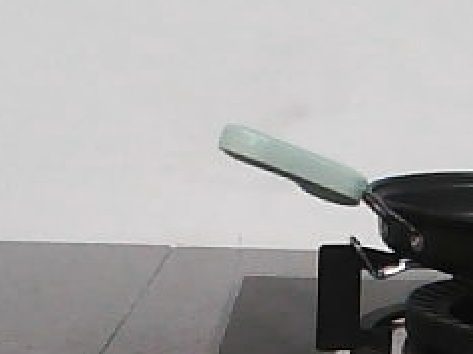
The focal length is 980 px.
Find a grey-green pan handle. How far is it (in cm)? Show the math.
Position in the image: (319, 173)
Edge pixels: (223, 130), (364, 196)
Size in the image = √((364 - 223)² + (196 - 130)²) = 156 px
Actual size ≈ 6.2 cm
Depth = focal length · actual size / size in the image = 980 · 6.2 / 156 = 38.9 cm
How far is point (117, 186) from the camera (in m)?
0.733
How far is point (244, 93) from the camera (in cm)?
71.4
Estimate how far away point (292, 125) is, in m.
0.722
